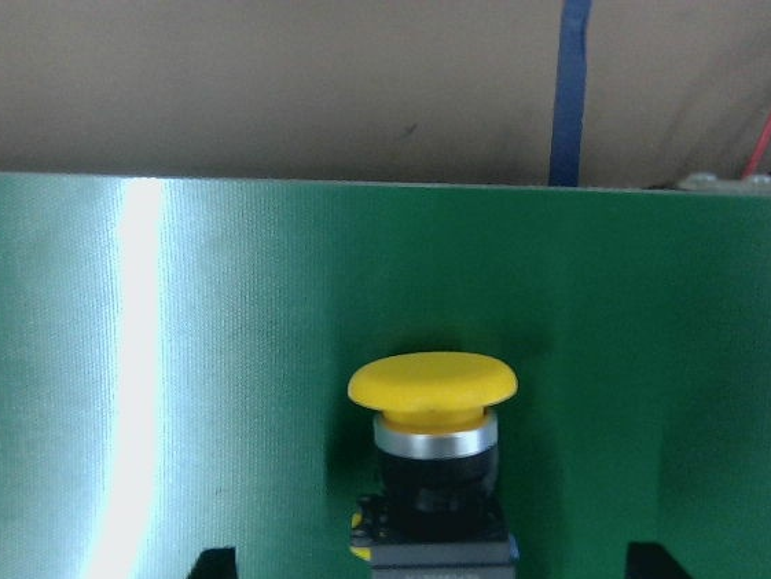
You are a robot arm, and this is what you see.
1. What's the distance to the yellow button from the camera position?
Looks like 148 mm.
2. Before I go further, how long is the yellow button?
Best guess, 40 mm.
